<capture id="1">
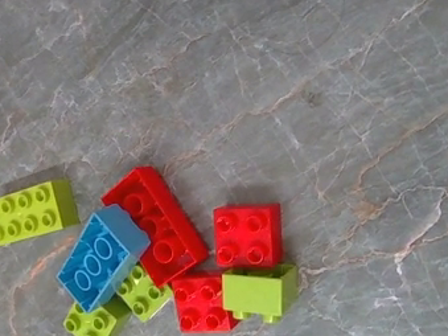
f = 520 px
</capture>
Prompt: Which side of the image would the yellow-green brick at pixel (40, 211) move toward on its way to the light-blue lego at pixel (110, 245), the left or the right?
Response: right

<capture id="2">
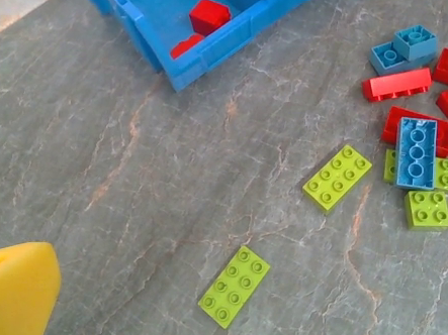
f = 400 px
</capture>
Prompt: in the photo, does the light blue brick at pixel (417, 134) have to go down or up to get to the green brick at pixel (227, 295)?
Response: down

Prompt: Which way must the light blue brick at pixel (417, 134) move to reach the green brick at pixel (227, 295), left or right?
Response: left

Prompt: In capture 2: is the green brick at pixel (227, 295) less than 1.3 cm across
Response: no

